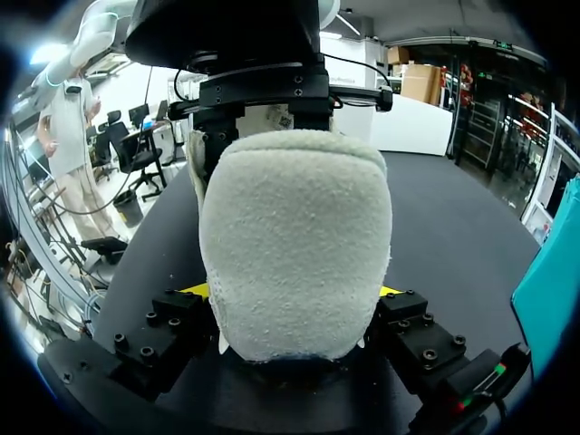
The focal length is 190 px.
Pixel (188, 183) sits 28.1 centimetres from the camera.
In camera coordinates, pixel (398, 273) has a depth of 14.0 centimetres.
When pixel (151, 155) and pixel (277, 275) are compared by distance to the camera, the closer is pixel (277, 275).
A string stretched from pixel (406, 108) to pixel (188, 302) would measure 50.1 centimetres.
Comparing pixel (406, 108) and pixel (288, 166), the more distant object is pixel (406, 108).
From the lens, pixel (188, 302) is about 6.8 centimetres away.
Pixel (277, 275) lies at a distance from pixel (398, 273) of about 13.0 centimetres.
